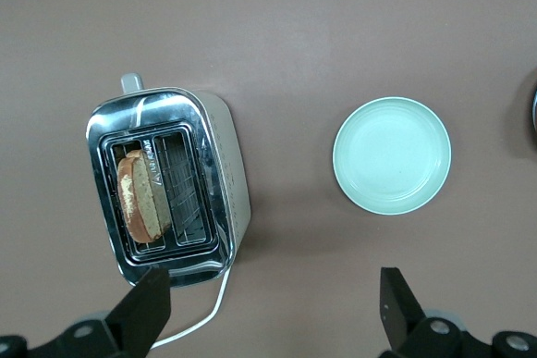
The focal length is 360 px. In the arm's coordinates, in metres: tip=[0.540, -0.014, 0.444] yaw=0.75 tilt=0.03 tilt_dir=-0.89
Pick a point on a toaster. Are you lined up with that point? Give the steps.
Toaster: at (209, 164)
Spot straight below the gripper: (293, 145)
Gap right in the image: about -0.098 m
Gap up in the image: about 0.003 m
Image right, in the arm's axes = (cos(yaw), sin(yaw)) = (cos(0.75), sin(0.75)) = (0.732, 0.682)
Image up, in the arm's axes = (-sin(yaw), cos(yaw)) = (-0.682, 0.732)
Move = gap right * image right + gap up * image up = -0.098 * (0.732, 0.682) + 0.003 * (-0.682, 0.732) = (-0.074, -0.065) m
New position = tip + move = (0.540, -0.014) + (-0.074, -0.065) = (0.466, -0.079) m
Distance to move = sqrt((-0.074)^2 + (-0.065)^2) = 0.098 m
Lined up (within 0.02 m)? 0.098 >= 0.02, so no
